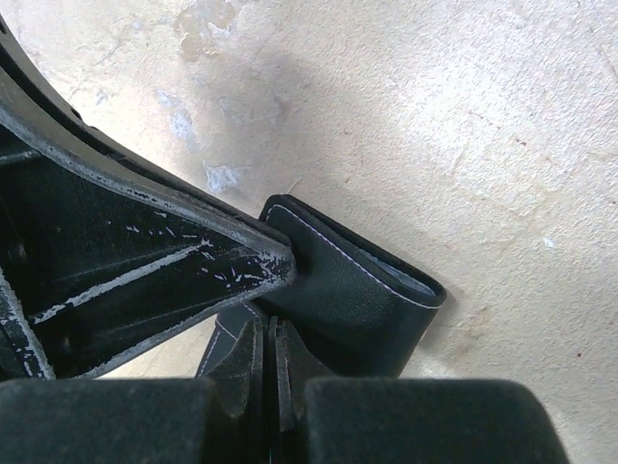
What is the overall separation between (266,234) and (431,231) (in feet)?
0.183

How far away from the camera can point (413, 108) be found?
143mm

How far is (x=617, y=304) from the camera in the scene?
0.121 metres

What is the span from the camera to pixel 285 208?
6.15 inches

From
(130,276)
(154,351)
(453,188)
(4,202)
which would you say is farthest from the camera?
(154,351)

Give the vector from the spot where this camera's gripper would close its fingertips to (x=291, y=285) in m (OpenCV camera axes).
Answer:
(0.007, -0.017, 0.014)

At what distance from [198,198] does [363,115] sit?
67 millimetres

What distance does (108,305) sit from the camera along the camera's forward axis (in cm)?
11.8

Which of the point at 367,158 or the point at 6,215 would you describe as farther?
the point at 367,158

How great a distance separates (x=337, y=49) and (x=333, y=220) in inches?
2.48

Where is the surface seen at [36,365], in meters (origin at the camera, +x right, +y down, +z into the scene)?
(-0.071, 0.035, 0.103)

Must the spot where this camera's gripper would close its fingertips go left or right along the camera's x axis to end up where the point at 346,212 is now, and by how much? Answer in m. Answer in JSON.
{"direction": "right", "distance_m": 0.028}

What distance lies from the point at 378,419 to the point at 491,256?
11.6 centimetres

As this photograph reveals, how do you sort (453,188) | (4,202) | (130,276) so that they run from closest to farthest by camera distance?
1. (4,202)
2. (130,276)
3. (453,188)

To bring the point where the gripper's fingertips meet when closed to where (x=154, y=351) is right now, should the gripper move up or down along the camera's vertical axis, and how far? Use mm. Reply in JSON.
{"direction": "down", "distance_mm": 36}

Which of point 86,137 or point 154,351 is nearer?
point 86,137

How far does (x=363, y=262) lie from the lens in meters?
0.145

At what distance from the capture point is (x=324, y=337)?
15.5cm

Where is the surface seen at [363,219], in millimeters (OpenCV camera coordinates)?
(20, -4, 159)

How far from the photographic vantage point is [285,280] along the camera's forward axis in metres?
0.144

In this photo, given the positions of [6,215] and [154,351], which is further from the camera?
[154,351]

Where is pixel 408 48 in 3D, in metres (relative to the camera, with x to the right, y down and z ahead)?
(0.033, -0.060, 0.141)

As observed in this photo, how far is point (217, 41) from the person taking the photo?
185mm

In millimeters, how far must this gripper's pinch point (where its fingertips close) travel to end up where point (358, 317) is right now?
32

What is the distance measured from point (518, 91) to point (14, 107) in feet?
0.430

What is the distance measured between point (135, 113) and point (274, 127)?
97 millimetres

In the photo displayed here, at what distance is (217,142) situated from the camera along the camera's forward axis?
0.637 feet
